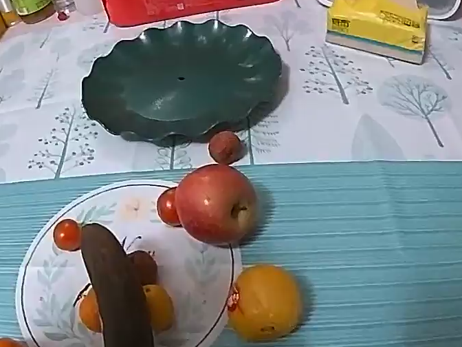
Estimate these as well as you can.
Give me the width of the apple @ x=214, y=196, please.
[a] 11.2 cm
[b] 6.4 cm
b

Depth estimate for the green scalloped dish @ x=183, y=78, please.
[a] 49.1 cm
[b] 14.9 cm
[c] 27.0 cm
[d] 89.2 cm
a

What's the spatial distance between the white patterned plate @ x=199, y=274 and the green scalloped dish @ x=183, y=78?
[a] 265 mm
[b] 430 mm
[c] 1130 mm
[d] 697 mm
a

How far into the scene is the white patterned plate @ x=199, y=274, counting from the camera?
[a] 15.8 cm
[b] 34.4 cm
b

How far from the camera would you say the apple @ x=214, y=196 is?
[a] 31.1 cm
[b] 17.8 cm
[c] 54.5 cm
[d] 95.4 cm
a

